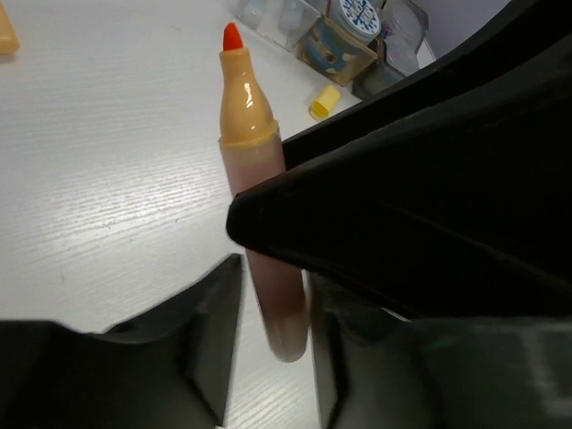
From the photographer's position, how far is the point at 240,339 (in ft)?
0.918

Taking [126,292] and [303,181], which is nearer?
[303,181]

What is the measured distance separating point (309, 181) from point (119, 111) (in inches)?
10.34

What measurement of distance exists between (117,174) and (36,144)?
0.182 ft

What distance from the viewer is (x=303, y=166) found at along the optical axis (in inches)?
3.33

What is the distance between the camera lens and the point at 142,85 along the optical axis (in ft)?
1.012

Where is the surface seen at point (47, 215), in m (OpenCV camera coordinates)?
(-0.161, 0.001, 0.240)

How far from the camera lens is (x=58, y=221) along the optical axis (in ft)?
0.793

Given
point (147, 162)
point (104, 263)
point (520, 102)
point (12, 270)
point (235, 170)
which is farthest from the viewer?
point (147, 162)

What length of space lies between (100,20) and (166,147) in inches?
4.91

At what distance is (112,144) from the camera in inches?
10.96

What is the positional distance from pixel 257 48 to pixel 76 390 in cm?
41.1

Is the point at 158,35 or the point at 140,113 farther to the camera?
the point at 158,35

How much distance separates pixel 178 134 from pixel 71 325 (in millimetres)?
170

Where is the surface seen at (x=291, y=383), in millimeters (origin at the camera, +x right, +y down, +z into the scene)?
(4, 139, 291)

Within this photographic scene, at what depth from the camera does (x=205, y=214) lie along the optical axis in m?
0.300

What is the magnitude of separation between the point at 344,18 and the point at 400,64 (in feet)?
0.312

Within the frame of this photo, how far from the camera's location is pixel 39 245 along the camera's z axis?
0.232m

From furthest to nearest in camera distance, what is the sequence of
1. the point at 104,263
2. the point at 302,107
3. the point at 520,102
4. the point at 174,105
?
1. the point at 302,107
2. the point at 174,105
3. the point at 104,263
4. the point at 520,102

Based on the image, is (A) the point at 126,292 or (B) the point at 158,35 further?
(B) the point at 158,35

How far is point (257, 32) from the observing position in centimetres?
40.3

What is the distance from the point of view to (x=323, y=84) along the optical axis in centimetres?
43.7

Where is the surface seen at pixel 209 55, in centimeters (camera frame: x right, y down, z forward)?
(-7.6, -15.8, 35.8)
